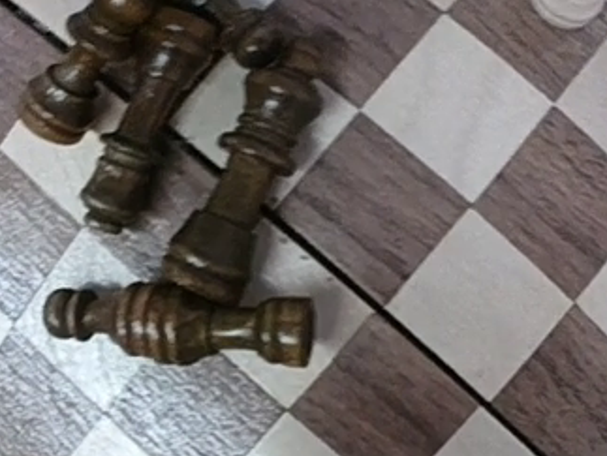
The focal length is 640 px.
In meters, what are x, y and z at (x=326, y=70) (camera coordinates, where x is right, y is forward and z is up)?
(0.005, 0.137, 0.034)

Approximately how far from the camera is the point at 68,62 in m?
0.123

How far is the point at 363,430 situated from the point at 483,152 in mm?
64

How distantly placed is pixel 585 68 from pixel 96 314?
11.8 cm

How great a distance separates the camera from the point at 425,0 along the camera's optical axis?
0.136 meters

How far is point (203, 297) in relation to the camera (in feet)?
0.395

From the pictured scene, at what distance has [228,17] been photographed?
12.8 cm

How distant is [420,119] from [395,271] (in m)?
0.033

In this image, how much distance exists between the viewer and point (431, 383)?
131 mm

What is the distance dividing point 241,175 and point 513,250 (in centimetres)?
5.8

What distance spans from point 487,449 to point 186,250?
0.250 ft

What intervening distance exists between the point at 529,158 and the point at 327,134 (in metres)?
0.043

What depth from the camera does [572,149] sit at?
0.131 metres

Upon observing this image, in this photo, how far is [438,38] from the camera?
0.443 feet

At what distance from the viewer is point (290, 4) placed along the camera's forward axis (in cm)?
13.8

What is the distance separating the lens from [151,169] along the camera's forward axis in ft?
0.425

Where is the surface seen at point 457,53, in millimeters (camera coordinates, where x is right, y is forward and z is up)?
(33, 134, 38)

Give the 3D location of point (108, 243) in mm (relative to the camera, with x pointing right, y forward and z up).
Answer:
(-43, 139, -3)
